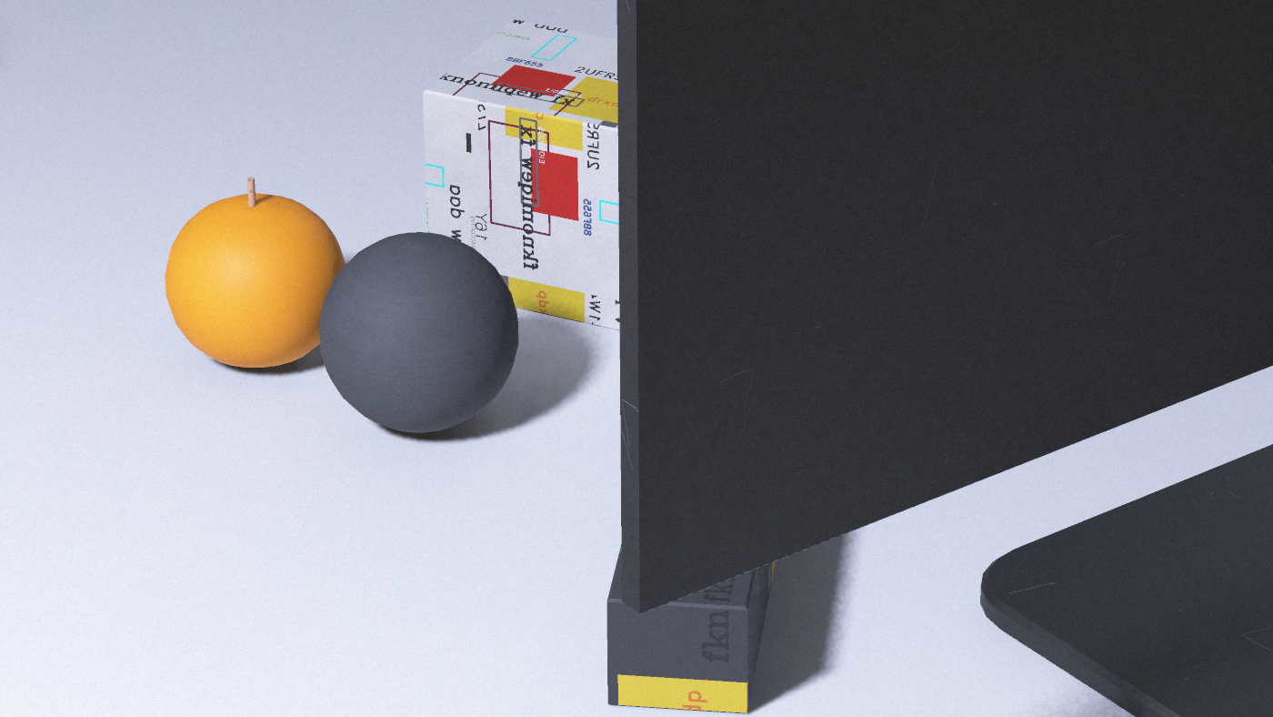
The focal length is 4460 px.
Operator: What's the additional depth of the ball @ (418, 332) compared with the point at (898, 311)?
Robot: 25 centimeters.
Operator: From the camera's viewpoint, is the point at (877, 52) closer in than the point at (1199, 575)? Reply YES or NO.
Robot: YES.
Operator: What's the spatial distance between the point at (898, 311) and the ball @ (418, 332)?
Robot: 29 centimeters.
